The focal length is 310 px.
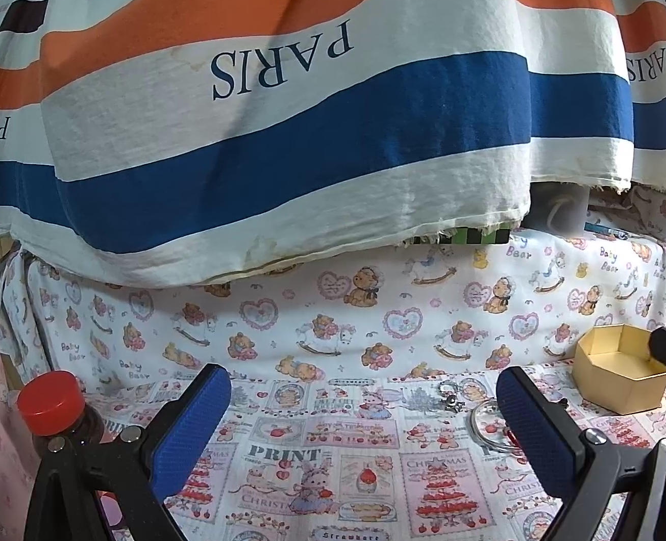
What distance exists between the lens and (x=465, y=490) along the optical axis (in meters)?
0.158

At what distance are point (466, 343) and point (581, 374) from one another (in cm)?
13.3

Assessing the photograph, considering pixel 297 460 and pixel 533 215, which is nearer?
pixel 297 460

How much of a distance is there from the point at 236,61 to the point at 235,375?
289 mm

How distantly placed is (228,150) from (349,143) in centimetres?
9.5

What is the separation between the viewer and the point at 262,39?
7.31 inches

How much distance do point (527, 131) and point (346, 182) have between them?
127 millimetres

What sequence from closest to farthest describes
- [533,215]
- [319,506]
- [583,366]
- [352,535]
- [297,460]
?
[352,535] → [319,506] → [297,460] → [583,366] → [533,215]

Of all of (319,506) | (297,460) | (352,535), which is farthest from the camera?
(297,460)

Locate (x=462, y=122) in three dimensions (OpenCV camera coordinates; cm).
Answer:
(7.4, -8.8, 15.8)

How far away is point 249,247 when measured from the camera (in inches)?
8.74

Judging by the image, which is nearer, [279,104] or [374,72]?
[374,72]

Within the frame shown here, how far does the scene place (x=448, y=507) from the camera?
14.7 cm

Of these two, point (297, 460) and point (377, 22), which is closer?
point (377, 22)

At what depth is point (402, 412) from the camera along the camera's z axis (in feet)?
0.810

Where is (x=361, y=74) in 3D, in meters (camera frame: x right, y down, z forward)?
(0.016, -0.128, 0.176)

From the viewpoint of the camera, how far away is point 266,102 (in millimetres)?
211

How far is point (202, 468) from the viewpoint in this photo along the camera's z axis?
0.186 metres

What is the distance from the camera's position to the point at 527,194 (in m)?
0.177

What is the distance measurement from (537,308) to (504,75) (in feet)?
0.766

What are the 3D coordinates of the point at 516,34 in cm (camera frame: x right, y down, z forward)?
(12.2, -16.7, 14.3)

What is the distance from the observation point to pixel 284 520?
0.479ft

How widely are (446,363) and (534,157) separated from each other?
0.223 metres
